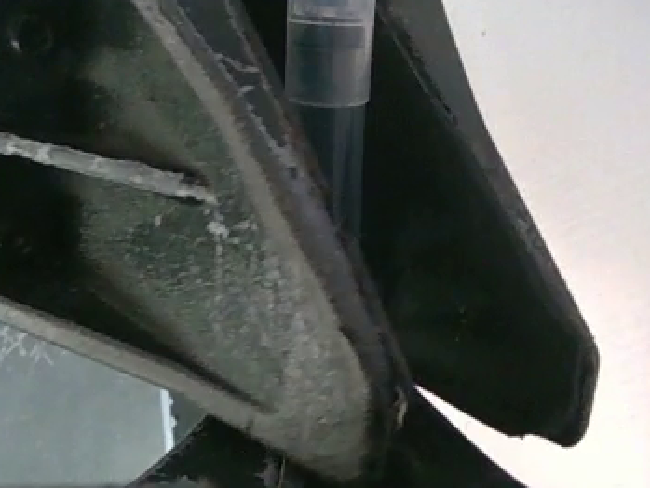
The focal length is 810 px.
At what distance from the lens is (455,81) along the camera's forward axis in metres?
0.116

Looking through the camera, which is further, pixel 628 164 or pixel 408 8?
pixel 628 164

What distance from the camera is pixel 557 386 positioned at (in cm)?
9.4

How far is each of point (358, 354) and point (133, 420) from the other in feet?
1.339

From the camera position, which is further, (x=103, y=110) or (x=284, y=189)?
(x=103, y=110)

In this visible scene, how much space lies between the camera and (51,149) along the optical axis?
0.104 m

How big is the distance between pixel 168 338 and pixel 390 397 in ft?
0.090

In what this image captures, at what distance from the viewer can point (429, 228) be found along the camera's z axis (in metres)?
0.109

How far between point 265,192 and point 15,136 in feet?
0.140

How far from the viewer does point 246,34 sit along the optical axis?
0.293 feet

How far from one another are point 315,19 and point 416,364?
0.047 m

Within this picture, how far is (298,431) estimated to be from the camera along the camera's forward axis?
3.29 inches

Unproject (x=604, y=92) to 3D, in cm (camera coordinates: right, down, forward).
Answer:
(10.7, -5.8, 30.5)

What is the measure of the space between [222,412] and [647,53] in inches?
10.29

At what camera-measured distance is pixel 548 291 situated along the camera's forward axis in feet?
0.323

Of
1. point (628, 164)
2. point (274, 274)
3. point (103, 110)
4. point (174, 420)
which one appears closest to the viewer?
point (274, 274)

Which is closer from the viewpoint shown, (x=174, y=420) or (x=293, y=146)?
(x=293, y=146)

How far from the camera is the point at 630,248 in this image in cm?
28.9

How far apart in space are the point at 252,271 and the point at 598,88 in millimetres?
259

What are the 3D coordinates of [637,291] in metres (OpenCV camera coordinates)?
(0.112, 0.017, 0.285)

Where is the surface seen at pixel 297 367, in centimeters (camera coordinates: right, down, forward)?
(-0.3, 1.3, 8.2)

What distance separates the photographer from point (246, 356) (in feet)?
0.281

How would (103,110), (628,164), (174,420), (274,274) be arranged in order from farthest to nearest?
1. (174,420)
2. (628,164)
3. (103,110)
4. (274,274)
